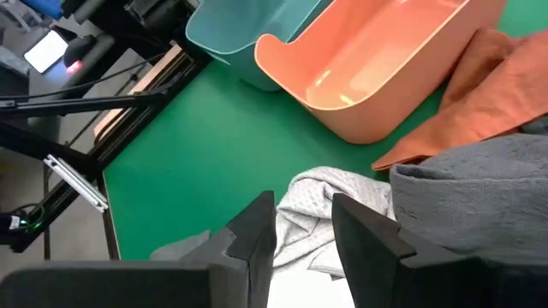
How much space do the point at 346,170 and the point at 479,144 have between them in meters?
0.143

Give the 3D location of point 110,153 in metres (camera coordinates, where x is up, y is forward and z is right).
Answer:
(0.003, 0.618, -0.377)

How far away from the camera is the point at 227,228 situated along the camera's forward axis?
0.072 metres

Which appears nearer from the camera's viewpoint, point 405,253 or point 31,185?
point 405,253

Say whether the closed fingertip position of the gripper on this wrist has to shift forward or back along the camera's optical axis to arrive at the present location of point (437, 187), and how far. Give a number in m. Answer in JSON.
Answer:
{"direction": "forward", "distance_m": 0.101}

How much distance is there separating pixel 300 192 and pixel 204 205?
20.7 cm

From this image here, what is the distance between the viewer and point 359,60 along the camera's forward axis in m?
0.419

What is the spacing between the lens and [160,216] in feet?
1.573

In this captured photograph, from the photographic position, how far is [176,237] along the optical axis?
0.441 meters

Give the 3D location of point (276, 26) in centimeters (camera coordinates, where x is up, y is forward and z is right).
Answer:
(25.9, 55.4, -0.3)

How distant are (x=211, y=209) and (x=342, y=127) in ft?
0.807

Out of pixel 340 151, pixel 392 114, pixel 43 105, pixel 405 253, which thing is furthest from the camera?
pixel 43 105

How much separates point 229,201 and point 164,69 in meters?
0.421

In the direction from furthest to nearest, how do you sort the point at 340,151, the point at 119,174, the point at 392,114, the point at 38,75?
the point at 38,75
the point at 119,174
the point at 340,151
the point at 392,114

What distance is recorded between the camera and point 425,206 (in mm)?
221

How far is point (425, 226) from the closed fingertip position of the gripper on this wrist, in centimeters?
16.5

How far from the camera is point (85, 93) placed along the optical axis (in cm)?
80.4

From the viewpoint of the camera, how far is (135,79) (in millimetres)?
759

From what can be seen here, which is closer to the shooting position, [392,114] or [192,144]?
[392,114]

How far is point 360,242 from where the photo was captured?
0.076 meters

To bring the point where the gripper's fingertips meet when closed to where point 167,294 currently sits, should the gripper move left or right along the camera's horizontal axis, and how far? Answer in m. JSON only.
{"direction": "left", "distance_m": 0.024}

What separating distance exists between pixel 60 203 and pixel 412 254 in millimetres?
787

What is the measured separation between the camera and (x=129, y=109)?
0.650m

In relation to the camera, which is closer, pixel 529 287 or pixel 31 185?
pixel 529 287

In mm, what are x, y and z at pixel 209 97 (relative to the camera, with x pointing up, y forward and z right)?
(114, 555, -137)

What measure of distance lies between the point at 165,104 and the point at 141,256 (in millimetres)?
321

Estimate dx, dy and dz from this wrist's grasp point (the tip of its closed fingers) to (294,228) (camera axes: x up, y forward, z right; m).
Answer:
(-0.064, 0.202, 0.009)
